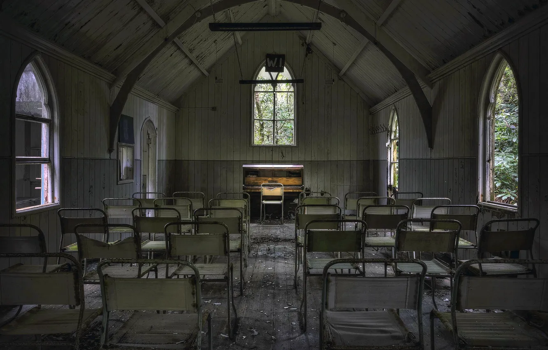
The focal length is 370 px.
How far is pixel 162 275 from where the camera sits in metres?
4.11

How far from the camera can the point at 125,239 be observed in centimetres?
281

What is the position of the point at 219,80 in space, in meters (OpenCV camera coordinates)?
(-1.58, -2.72, 10.64)

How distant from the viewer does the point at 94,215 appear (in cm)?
601

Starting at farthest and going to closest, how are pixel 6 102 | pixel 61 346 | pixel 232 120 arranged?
pixel 232 120 > pixel 6 102 > pixel 61 346

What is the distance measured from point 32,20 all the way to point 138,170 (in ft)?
14.0

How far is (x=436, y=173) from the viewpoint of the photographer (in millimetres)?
6387

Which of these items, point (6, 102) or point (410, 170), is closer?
point (6, 102)

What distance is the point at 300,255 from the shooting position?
5.38 m

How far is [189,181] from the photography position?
11.0 metres

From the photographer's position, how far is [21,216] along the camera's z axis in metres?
4.20

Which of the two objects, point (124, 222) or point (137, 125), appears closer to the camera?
point (124, 222)

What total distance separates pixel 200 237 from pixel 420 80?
5.55m

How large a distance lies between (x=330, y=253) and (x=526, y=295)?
418 centimetres

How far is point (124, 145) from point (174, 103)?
3.68 meters

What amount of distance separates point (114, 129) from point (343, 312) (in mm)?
5878

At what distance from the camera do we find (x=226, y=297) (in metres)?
3.89

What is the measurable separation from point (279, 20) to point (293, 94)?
2158 millimetres

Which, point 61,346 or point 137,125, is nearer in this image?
point 61,346

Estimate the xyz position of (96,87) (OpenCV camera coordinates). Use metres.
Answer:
(-3.01, -1.47, 6.25)

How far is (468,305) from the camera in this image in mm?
1874

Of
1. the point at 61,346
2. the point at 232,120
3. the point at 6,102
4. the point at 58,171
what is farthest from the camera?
the point at 232,120

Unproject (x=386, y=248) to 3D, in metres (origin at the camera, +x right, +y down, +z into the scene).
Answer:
(1.66, 1.09, 5.47)
